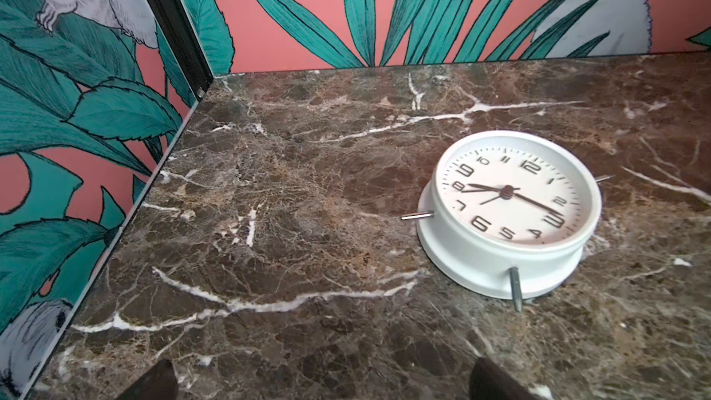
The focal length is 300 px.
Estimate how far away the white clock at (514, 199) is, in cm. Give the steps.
Real size ~ 11.7 cm
Endpoints: (469, 288), (545, 140)
Size in the image = sqrt((545 - 469)**2 + (288 - 140)**2) = 166 px
Distance from the camera = focal length * real size / size in the image = 300 * 11.7 / 166 = 21.1 cm
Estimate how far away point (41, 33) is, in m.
0.27
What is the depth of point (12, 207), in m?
0.25
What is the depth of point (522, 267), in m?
0.19
